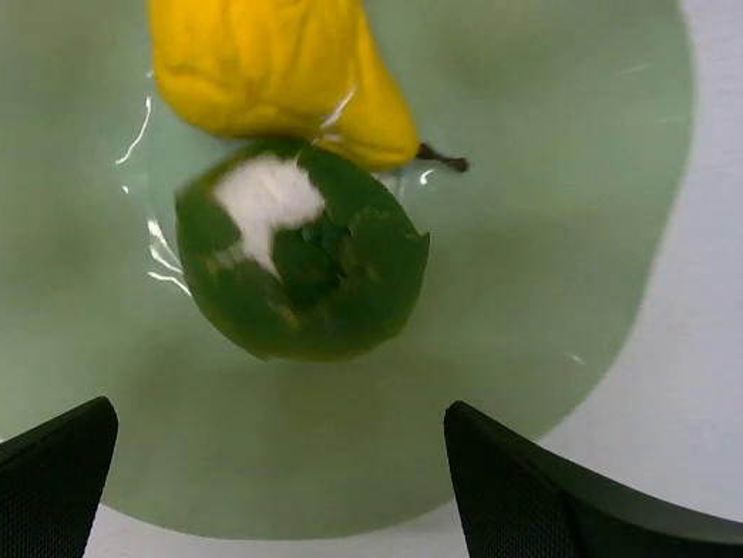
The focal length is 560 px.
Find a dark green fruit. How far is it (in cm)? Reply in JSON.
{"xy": [302, 271], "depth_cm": 15.9}
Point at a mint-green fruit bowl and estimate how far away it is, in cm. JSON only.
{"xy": [531, 285], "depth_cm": 17.5}
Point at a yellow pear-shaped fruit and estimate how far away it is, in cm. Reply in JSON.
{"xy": [273, 71], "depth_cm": 14.0}
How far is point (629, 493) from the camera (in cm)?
8.2
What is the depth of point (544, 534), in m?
0.083
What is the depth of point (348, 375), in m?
0.216
